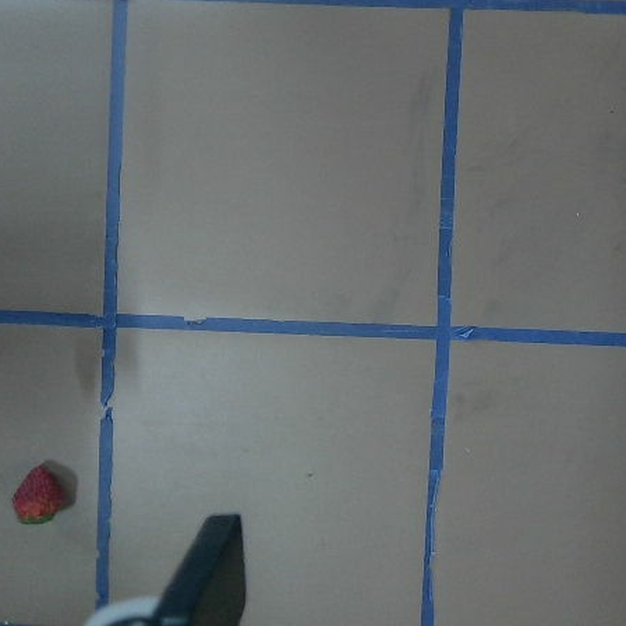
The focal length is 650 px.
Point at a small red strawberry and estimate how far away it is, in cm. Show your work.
Position in the image: (39, 497)
Endpoints: (22, 484), (55, 514)
Size in the image = sqrt((55 - 22)**2 + (514 - 484)**2) = 45 px
Real size ~ 3.2 cm
Depth = focal length * real size / size in the image = 650 * 3.2 / 45 = 46.2 cm
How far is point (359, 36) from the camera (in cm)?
46.4
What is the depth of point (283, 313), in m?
0.47
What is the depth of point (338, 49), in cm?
46.4
